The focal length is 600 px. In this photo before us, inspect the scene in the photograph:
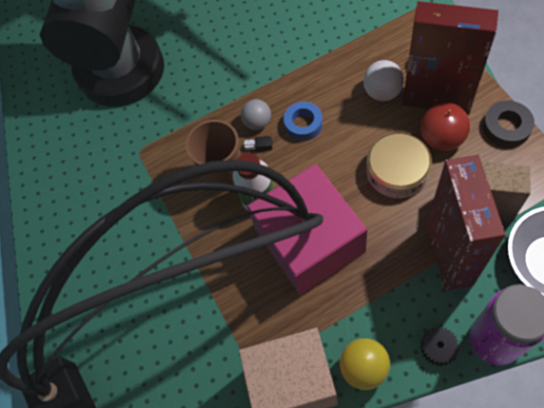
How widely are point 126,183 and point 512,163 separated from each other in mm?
532

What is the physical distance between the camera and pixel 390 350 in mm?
714

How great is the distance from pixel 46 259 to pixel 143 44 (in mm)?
344

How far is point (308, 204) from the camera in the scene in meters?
0.719

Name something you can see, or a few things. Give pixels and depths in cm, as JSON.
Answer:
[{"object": "can", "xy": [398, 165], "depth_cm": 77.6}, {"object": "box", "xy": [448, 54], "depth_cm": 73.3}]

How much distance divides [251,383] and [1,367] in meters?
0.240

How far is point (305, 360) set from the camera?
63.1 centimetres

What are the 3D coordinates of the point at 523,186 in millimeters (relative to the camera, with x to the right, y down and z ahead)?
(295, -20, 687)

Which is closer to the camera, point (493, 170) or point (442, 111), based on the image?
point (493, 170)

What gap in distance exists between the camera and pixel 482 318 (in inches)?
25.08

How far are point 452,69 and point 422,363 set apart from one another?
36.9cm

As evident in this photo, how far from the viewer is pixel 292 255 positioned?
0.695m

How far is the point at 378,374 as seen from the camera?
65.8 cm

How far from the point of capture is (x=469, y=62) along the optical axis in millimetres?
736

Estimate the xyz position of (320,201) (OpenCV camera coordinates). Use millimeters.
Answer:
(58, -3, 720)

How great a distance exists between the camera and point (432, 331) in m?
0.698
